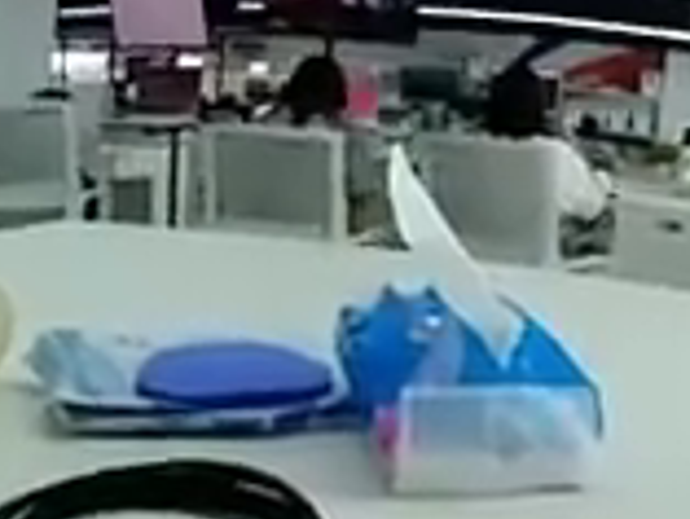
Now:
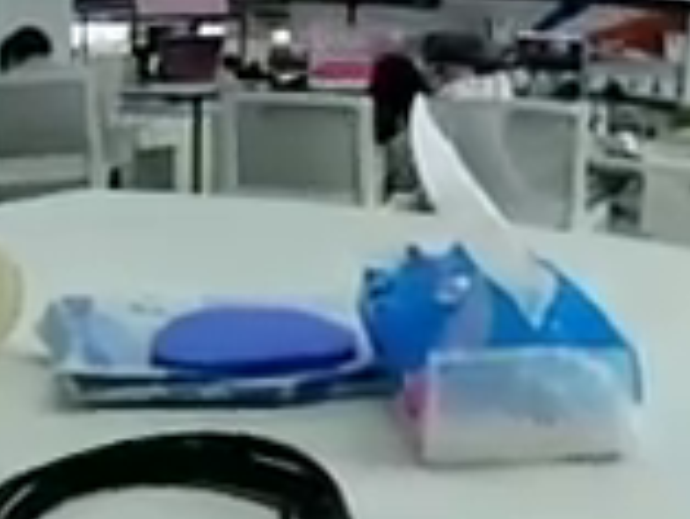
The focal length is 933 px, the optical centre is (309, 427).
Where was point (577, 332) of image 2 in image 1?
[543, 371]
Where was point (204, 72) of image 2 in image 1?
[181, 103]
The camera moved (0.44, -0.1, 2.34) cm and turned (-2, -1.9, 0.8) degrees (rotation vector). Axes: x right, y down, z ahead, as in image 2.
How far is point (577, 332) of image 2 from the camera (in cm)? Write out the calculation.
Match in image 1: (543, 371)
Lens distortion: too large to triangulate
Depth by eye: about 38.5 cm
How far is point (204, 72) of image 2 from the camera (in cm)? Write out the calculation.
Match in image 1: (181, 103)
Lens distortion: too large to triangulate
Depth by eye: about 448.4 cm
